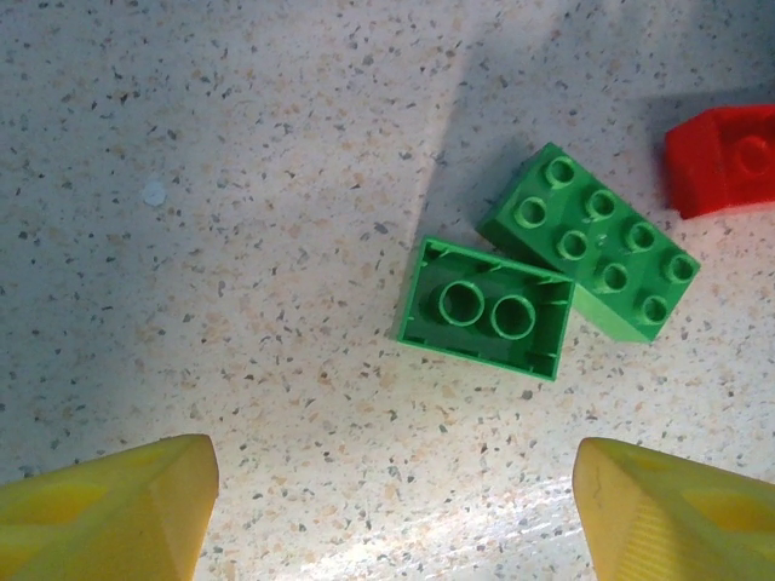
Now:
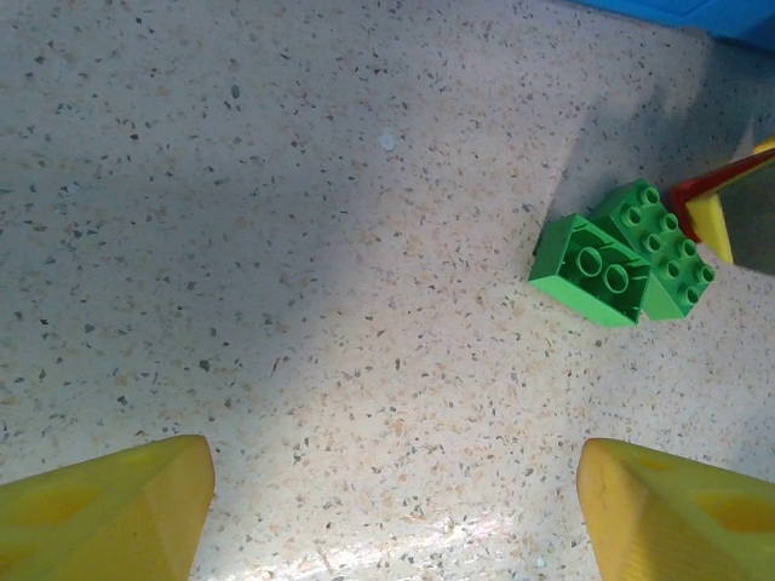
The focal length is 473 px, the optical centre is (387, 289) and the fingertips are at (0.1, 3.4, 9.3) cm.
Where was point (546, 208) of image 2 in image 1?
[416, 219]
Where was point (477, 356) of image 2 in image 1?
[333, 455]
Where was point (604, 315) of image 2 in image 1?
[507, 370]
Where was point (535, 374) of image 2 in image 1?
[428, 461]
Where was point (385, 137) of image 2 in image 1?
[150, 188]
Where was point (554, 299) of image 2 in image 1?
[436, 353]
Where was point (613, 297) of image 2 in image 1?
[511, 345]
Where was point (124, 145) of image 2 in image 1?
out of view
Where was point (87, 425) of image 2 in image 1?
out of view
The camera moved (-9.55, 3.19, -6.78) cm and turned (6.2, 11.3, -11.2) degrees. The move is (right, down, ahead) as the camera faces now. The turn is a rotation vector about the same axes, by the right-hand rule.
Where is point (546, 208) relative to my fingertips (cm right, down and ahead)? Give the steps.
In image 1: (416, 219)
Lens distortion: small
With the camera's turn undone = (416, 219) rotated by (-6.2, -11.3, 11.2) degrees = (331, 268)
Disparity in x = 331 - 546 = -215 px
Pixels from centre = 331 - 387 = -56 px
Depth = (focal length * move right - pixels from centre * move ahead) / disparity = (473 * (-9.55) - (-56) * (-6.78)) / (-215) = (-4517.15 - 379.68) / (-215) = -4896.83 / (-215) = 22.8 cm
Right of the camera = (x - centre x) * depth / focal length = (546 - 387) * 22.8 / 473 = 7.7 cm
Down from the camera = (y - centre y) * depth / focal length = (208 - 289) * 22.8 / 473 = -3.9 cm
From the fingertips = (right, down, depth) - fingertips = (7.7, -3.9, 22.8) - (0.1, 3.4, 9.3) = (7.6, -7.3, 13.5) cm
Would the fingertips close on that exact spot? no
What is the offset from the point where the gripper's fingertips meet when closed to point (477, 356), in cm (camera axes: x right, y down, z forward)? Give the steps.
In image 1: (333, 455)
Lens distortion: small
With the camera's turn undone = (333, 455) rotated by (-6.2, -11.3, 11.2) degrees = (190, 500)
Disparity in x = 190 - 477 = -287 px
Pixels from centre = 190 - 387 = -197 px
Depth = (focal length * move right - pixels from centre * move ahead) / disparity = (473 * (-9.55) - (-197) * (-6.78)) / (-287) = (-4517.15 - 1335.66) / (-287) = -5852.81 / (-287) = 20.4 cm
Right of the camera = (x - centre x) * depth / focal length = (477 - 387) * 20.4 / 473 = 3.9 cm
Down from the camera = (y - centre y) * depth / focal length = (356 - 289) * 20.4 / 473 = 2.9 cm
From the fingertips = (right, down, depth) - fingertips = (3.9, 2.9, 20.4) - (0.1, 3.4, 9.3) = (3.8, -0.5, 11.1) cm
Would the fingertips close on that exact spot? no
